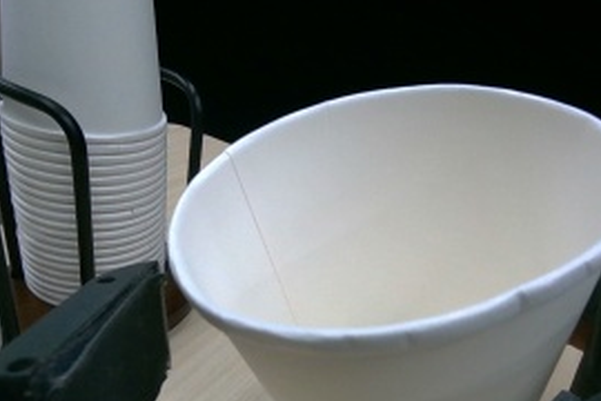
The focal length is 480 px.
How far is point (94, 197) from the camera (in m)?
0.23
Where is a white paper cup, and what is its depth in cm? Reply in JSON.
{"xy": [399, 230], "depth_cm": 12.7}
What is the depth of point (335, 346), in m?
0.06
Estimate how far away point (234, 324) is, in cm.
6.7
